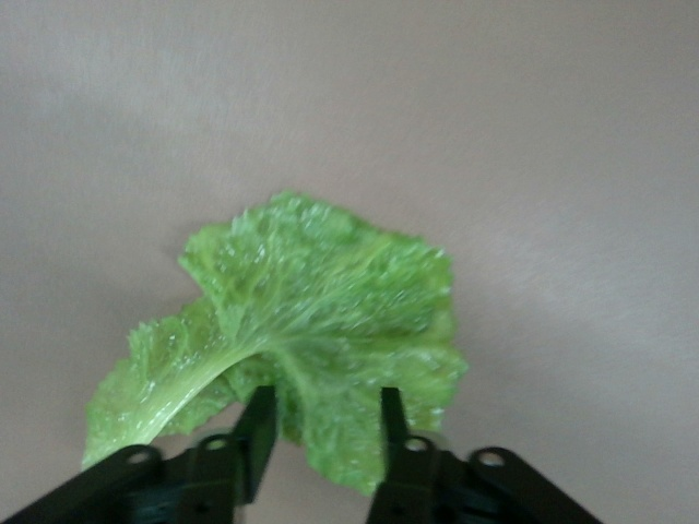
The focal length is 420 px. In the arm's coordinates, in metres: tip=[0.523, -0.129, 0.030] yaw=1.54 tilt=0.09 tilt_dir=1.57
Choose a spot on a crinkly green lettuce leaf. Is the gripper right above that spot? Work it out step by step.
Crinkly green lettuce leaf: at (312, 328)
Where the gripper would land: (325, 416)
Gap right in the picture ≈ -0.004 m
Gap up in the picture ≈ 0.036 m
Picture right, in the arm's axes = (cos(yaw), sin(yaw)) = (cos(1.54), sin(1.54)) = (0.031, 1.000)
Picture up, in the arm's axes = (-sin(yaw), cos(yaw)) = (-1.000, 0.031)
Move = gap right × picture right + gap up × picture up = -0.004 × (0.031, 1.000) + 0.036 × (-1.000, 0.031) = (-0.036, -0.003) m
New position = tip + move = (0.523, -0.129) + (-0.036, -0.003) = (0.487, -0.132) m
Length of the move = √((-0.036)² + (-0.003)²) = 0.036 m
Lined up (within 0.02 m)? 0.036 ≥ 0.02, so no
